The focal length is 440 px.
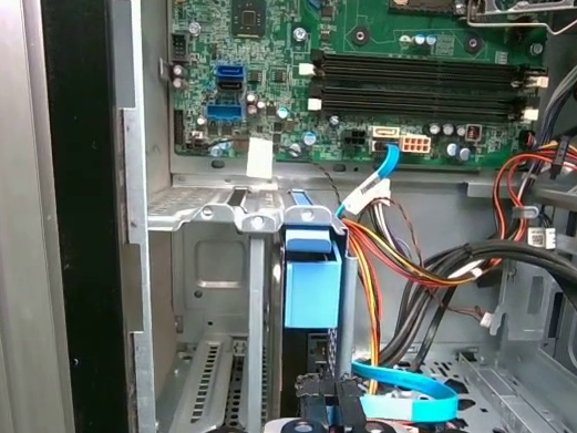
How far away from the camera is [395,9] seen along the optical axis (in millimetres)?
283

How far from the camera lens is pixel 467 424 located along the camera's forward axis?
0.848 feet

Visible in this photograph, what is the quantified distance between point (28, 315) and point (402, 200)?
290 millimetres

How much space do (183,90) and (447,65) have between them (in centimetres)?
17.2

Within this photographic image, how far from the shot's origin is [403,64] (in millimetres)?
287

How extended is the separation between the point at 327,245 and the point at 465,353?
242mm

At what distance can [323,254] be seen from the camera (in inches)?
6.68

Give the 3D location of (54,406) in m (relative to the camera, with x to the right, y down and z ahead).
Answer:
(-0.184, 0.150, 0.337)

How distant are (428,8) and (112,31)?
221 millimetres

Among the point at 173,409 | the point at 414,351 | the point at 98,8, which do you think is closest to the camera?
the point at 98,8

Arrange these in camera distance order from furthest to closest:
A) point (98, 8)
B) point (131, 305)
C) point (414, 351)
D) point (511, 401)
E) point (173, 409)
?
1. point (414, 351)
2. point (511, 401)
3. point (173, 409)
4. point (131, 305)
5. point (98, 8)

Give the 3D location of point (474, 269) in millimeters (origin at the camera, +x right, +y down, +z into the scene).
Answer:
(119, 34, 277)

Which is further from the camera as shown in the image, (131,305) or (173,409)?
(173,409)

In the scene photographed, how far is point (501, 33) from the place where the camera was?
29.0 cm

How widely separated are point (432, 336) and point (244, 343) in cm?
14.1

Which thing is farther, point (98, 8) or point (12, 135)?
point (12, 135)

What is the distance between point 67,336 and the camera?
0.481 ft

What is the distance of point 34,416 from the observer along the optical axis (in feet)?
1.109

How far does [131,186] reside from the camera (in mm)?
146

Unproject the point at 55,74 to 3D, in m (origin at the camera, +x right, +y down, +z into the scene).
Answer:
(-0.069, -0.042, 0.133)

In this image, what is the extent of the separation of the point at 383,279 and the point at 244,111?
158mm

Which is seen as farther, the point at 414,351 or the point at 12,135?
the point at 414,351

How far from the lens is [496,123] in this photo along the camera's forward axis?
30.0 cm
